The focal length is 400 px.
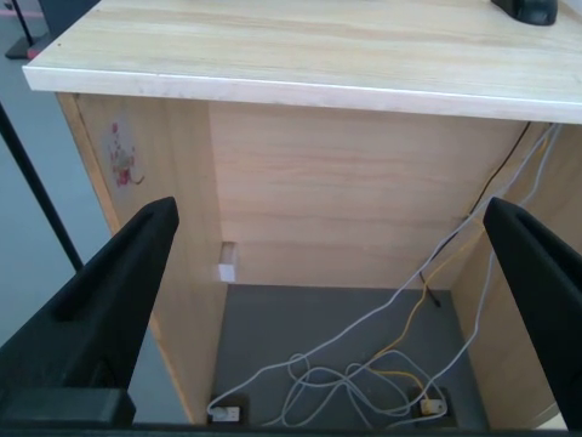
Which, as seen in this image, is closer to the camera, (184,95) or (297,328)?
(184,95)

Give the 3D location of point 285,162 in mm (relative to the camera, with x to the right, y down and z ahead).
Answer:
(-11, -136, 997)

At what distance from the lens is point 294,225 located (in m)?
1.15

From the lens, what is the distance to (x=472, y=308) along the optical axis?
121.5 cm

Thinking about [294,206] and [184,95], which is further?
[294,206]

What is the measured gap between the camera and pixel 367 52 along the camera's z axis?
13.82 inches

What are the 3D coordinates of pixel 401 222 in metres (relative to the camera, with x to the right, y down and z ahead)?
(0.311, 0.012, 1.139)

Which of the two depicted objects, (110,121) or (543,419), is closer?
(110,121)

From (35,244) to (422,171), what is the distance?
1.28m

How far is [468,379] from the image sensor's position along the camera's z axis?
46.22 inches

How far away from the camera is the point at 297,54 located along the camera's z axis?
33.9 cm

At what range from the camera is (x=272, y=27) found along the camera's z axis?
0.39 m

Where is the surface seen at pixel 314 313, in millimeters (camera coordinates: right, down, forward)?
(77, 299, 1290)

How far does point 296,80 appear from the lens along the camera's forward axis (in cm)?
29.9

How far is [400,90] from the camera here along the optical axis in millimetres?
296

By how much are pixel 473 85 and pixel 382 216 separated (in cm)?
82.7

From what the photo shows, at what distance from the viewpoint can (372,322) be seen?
1.28 m

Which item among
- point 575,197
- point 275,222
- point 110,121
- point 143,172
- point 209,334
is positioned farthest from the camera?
point 275,222

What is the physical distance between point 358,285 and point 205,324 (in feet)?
1.87

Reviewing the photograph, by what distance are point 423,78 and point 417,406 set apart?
1.04 metres

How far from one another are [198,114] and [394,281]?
842 millimetres

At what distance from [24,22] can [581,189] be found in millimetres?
2891

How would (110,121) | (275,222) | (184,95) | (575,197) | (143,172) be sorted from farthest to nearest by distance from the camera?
(275,222), (575,197), (143,172), (110,121), (184,95)
